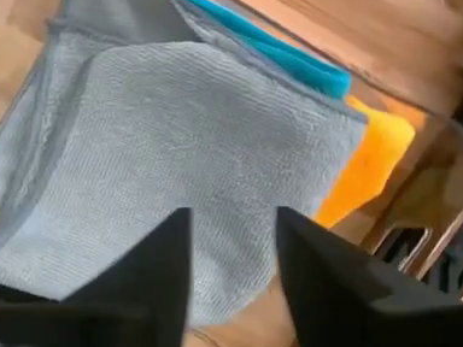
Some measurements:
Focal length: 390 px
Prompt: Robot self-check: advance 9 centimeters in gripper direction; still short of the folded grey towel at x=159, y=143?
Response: No

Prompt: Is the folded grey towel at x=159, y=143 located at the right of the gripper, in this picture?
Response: No

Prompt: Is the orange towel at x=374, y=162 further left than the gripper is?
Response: No

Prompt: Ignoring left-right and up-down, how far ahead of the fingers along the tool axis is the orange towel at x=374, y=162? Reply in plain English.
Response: The forward distance from the fingertips along the gripper's axis to the orange towel at x=374, y=162 is 3.6 inches.

